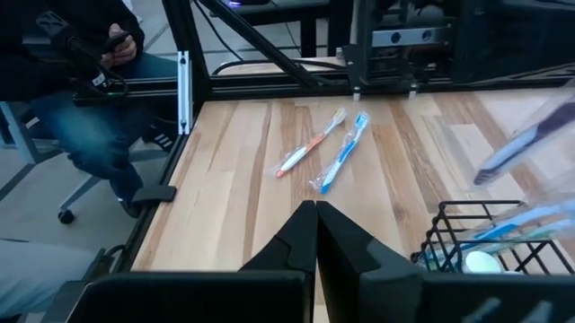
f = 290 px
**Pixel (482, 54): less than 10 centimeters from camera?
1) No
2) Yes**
1

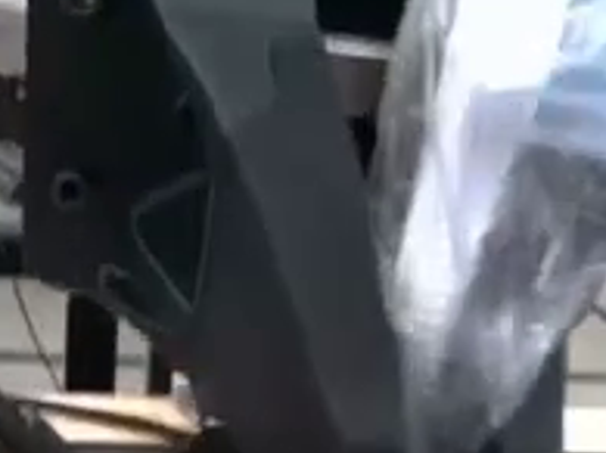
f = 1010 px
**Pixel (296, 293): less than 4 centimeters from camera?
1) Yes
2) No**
2

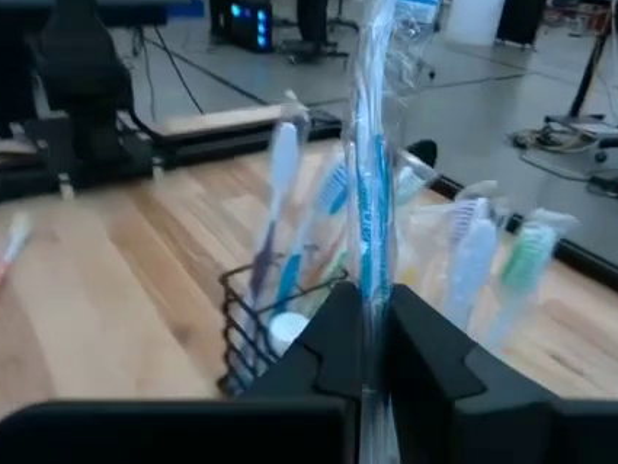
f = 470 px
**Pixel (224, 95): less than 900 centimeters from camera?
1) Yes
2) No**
1

